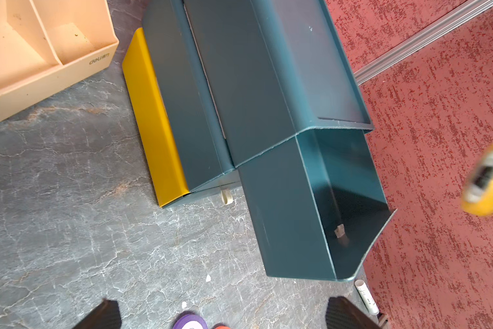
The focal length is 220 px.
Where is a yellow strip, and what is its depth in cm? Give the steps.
Pixel: (169, 182)
Edges: (130, 43), (174, 199)
Apparent size = √((174 − 130)² + (199 − 43)²) = 162 px
True size ≈ 19.2 cm
Distance from the camera = focal length × true size ÷ apparent size = 220 × 19.2 ÷ 162 = 26.1 cm
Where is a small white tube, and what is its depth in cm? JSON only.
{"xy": [361, 287], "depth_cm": 60.5}
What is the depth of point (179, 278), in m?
0.291
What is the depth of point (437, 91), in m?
0.627
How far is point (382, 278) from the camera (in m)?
0.708
